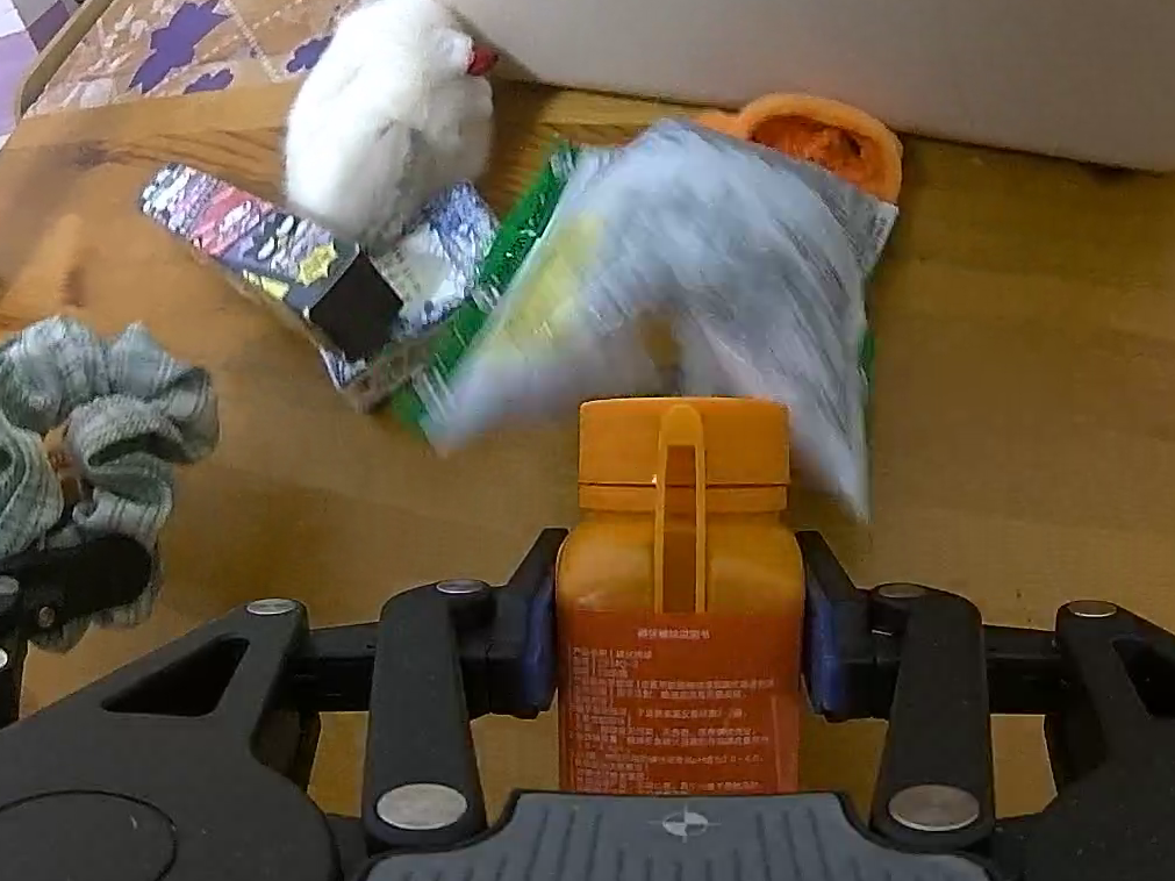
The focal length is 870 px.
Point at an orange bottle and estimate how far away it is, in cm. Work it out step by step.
Pixel: (679, 580)
Opposite edges: (556, 595), (803, 595)
Size in the image = 803 - 556 = 247 px
Physical size ≈ 3.2 cm
Distance = focal length × physical size / size in the image = 870 × 3.2 / 247 = 11.3 cm
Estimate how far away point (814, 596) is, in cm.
10.9
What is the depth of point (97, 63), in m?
0.40
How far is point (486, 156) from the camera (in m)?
0.26
